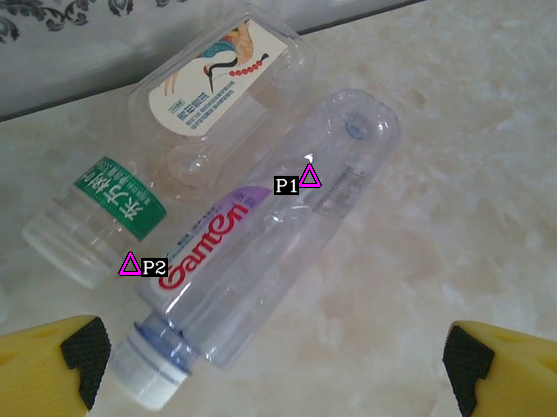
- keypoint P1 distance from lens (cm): 17
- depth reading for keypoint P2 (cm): 18
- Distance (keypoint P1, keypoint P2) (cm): 11
